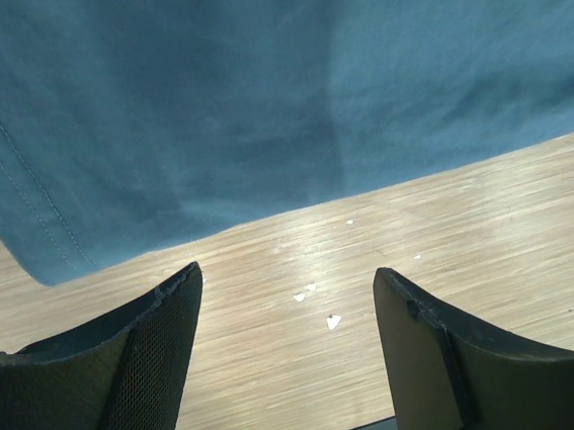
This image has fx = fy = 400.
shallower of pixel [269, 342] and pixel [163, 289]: pixel [163, 289]
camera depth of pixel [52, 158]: 14.5 cm
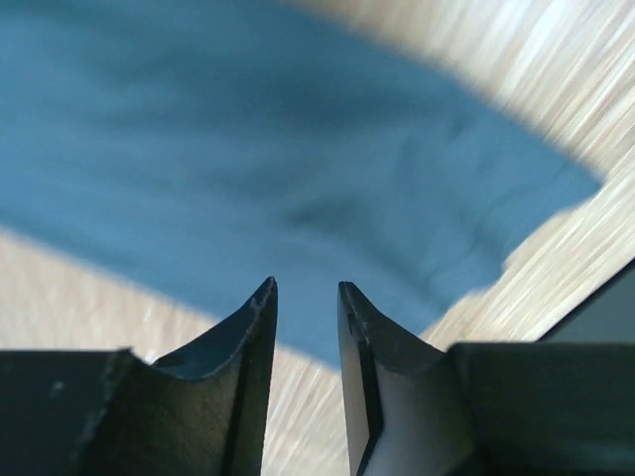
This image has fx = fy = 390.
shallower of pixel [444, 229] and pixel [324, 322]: pixel [444, 229]
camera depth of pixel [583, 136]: 16.0 cm
